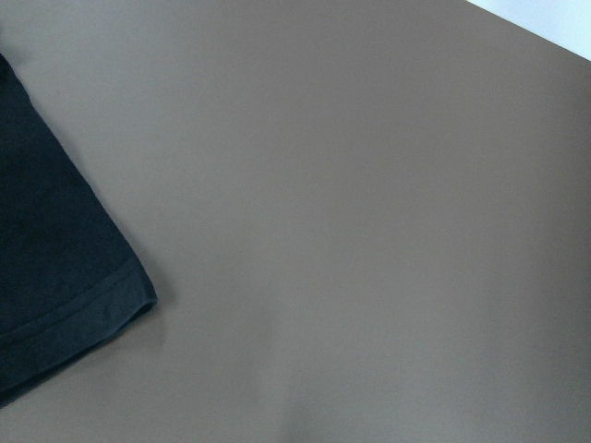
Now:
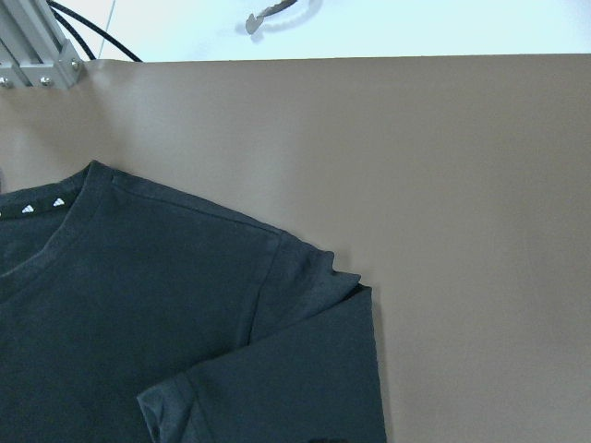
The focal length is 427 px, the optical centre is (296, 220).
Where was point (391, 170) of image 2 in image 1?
out of view
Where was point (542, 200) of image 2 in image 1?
[252, 64]
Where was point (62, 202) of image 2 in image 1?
out of view
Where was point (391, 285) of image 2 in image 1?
[34, 65]
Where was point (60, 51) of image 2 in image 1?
out of view
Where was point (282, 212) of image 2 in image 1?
out of view
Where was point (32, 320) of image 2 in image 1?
out of view
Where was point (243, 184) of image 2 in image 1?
out of view
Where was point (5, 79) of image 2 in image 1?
out of view
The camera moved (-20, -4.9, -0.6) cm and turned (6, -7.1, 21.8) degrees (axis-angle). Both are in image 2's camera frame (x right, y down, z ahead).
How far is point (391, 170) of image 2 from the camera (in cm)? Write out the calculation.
Same point in image 1: out of view, so can't triangulate
Depth ≈ 31.8 cm
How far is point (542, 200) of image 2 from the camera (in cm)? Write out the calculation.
Same point in image 1: (252, 64)
Lens distortion: small
With the camera's turn undone = (252, 64) rotated by (-6, 7.1, -21.8) degrees = (260, 130)
Shift in x = 260 - 542 = -282 px
Pixels from centre = 260 - 296 = -36 px
Depth = (focal length · move right - pixels from centre · move ahead) / shift = (427 · (-20) - (-36) · (-0.6)) / (-282) = (-8540 - 21.6) / (-282) = -8561.6 / (-282) = 30.4 cm
